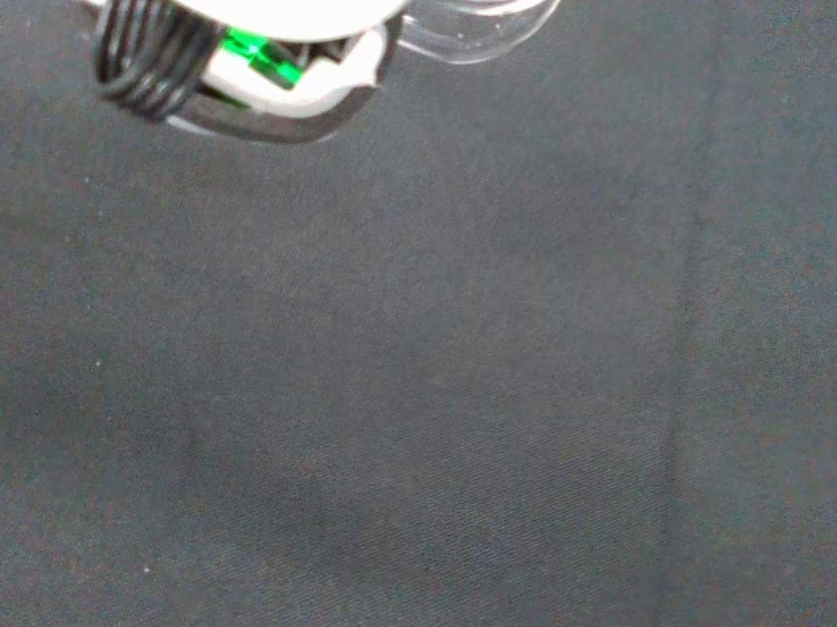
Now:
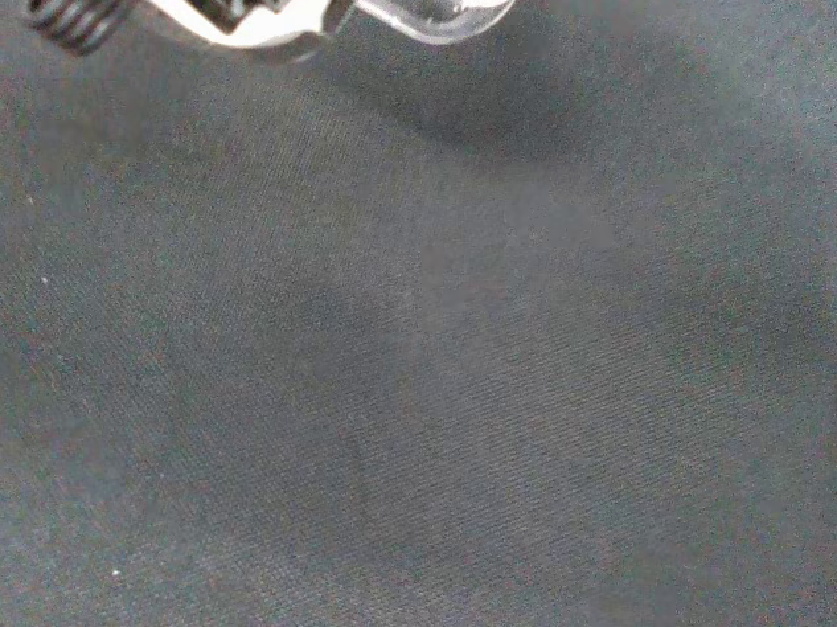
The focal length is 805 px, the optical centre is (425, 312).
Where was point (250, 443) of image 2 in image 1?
[242, 477]
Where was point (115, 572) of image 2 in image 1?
[146, 568]
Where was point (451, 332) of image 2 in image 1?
[391, 397]
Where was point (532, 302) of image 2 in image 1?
[451, 374]
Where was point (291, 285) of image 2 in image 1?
[274, 362]
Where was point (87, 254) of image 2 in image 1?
[128, 340]
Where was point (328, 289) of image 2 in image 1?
[301, 365]
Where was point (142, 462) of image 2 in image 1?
[165, 490]
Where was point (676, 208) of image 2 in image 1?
[560, 304]
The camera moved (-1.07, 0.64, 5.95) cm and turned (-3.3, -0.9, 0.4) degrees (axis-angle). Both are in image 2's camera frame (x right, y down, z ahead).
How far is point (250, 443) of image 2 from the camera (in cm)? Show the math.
In image 1: (242, 477)
Lens distortion: small
Corrected for the turn = (242, 477) rotated by (3.3, 0.9, -0.4) degrees = (258, 430)
Shift in y = 430 - 443 = -13 px
Pixels from centre = 430 - 312 = 118 px
Depth = (focal length · move down - pixels from centre · move ahead) / shift = (805 · 0.64 - 118 · 5.95) / (-13) = (515.2 - 702.1) / (-13) = -186.9 / (-13) = 14.4 cm
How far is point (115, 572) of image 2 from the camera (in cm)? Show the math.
In image 1: (146, 568)
Lens distortion: small
Corrected for the turn = (146, 568) rotated by (3.3, 0.9, -0.4) degrees = (166, 518)
Shift in y = 518 - 572 = -54 px
Pixels from centre = 518 - 312 = 206 px
Depth = (focal length · move down - pixels from centre · move ahead) / shift = (805 · 0.64 - 206 · 5.95) / (-54) = (515.2 - 1225.7) / (-54) = -710.5 / (-54) = 13.2 cm
